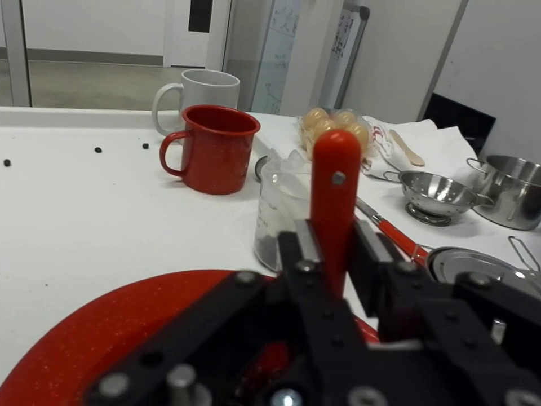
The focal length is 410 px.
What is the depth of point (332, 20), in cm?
132.1
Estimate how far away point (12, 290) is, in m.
0.307
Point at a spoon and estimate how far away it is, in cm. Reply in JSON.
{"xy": [336, 186], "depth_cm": 15.8}
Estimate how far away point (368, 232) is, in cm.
15.9
